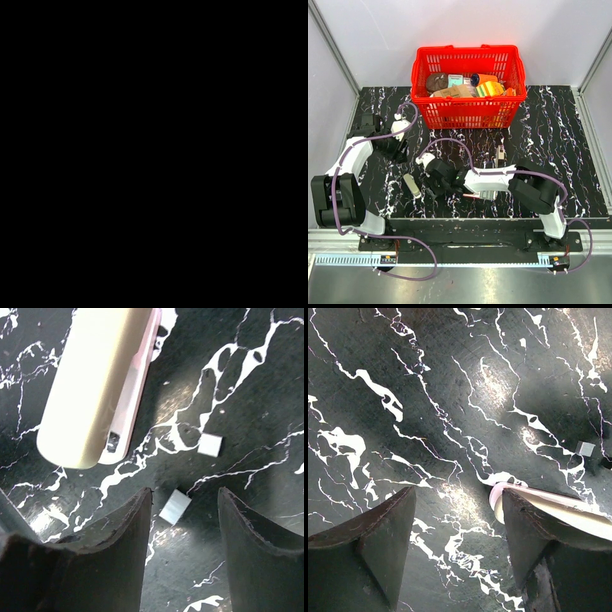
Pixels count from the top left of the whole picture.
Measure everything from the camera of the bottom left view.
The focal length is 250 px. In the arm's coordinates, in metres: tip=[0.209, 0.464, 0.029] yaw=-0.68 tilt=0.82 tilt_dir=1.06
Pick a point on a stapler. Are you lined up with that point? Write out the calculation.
Stapler: at (97, 384)
Going straight down, the gripper lands at: (189, 490)
Gap right in the picture ≈ -0.034 m
Gap up in the picture ≈ 0.058 m
Picture right, in the arm's axes = (cos(yaw), sin(yaw)) = (cos(-0.68), sin(-0.68)) = (0.778, -0.629)
Picture up, in the arm's axes = (-sin(yaw), cos(yaw)) = (0.629, 0.778)
Move = gap right × picture right + gap up × picture up = -0.034 × (0.778, -0.629) + 0.058 × (0.629, 0.778) = (0.010, 0.067) m
New position = tip + move = (0.209, 0.464) + (0.010, 0.067) = (0.219, 0.531) m
Length of the move = √(0.010² + 0.067²) = 0.068 m
Lined up (within 0.02 m)? 0.068 ≥ 0.02, so no
